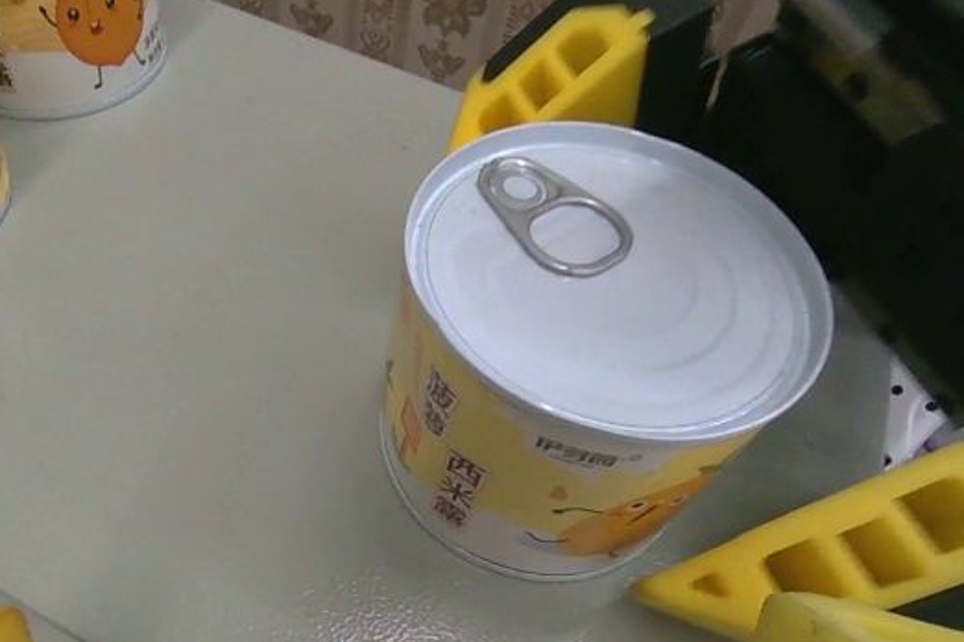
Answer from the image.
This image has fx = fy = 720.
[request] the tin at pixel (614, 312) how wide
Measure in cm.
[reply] It measures about 9.3 centimeters.
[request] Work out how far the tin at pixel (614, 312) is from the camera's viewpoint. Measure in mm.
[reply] Approximately 120 millimeters.
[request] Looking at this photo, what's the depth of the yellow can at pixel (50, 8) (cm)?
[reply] Estimated at 20.2 centimeters.
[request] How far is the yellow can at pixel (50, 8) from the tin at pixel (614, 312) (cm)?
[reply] Around 18.2 centimeters.
